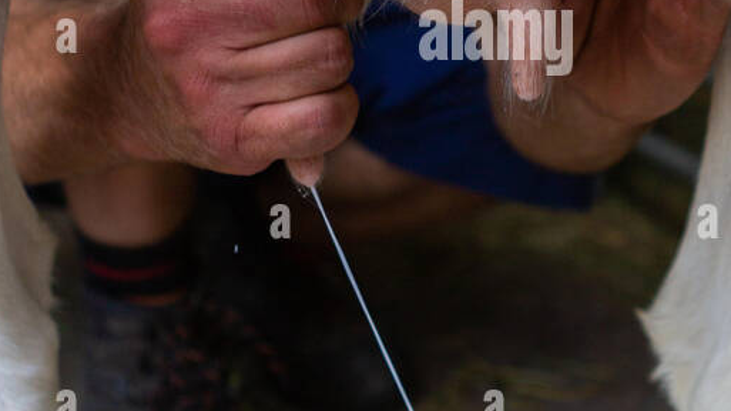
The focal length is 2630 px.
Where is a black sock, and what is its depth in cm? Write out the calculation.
Location: (138, 266)
Edges: (81, 270), (194, 263)
Span in pixels = √((194 - 81)² + (270 - 263)²) = 113 px
Physical span ≈ 6.8 cm
Depth = focal length × physical span / span in pixels = 2630 × 6.8 / 113 = 158.3 cm
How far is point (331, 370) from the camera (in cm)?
173.7
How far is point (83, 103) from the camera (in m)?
1.399
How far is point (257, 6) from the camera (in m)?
1.239
